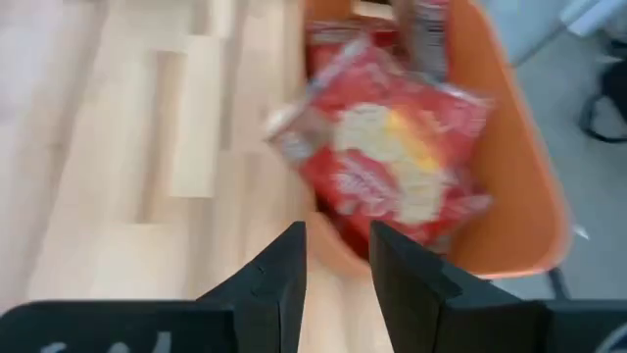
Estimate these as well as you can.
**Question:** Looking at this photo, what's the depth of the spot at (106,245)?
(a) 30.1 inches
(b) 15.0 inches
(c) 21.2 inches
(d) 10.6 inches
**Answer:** d

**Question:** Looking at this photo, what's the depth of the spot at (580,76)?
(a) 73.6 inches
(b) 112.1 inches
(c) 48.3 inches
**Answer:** a

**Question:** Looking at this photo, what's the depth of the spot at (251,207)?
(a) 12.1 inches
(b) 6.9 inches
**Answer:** a

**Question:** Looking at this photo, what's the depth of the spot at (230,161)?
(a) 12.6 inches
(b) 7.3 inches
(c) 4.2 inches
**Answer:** a

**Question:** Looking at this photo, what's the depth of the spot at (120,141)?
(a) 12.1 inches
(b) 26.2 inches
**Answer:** a

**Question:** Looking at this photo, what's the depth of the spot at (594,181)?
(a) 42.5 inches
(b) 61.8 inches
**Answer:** b

